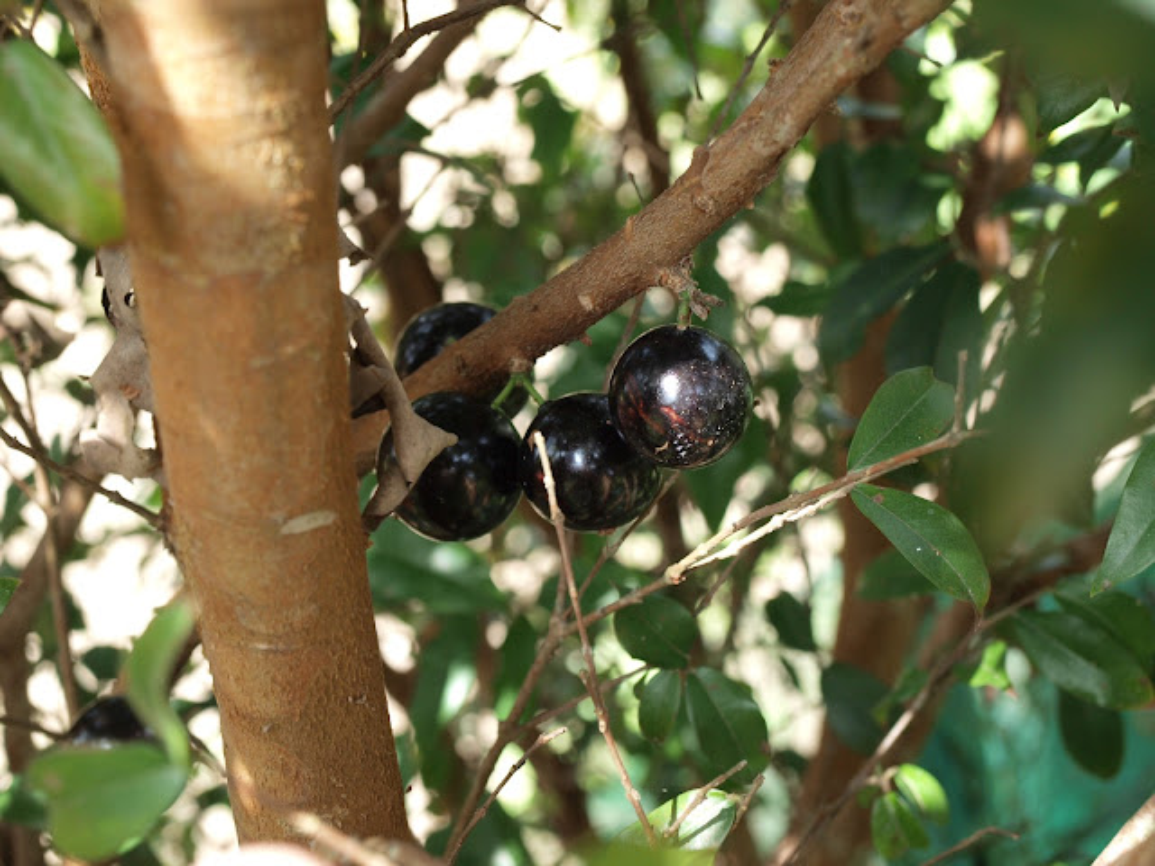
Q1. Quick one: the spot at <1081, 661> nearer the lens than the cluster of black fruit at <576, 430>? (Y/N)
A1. N

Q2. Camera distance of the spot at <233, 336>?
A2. 24.0 centimeters

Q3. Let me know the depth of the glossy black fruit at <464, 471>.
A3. 31.6 centimeters

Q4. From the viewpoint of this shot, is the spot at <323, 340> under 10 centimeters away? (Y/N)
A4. N

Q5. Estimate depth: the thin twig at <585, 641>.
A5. 28.2 centimeters

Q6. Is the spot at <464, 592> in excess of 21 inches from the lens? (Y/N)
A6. N

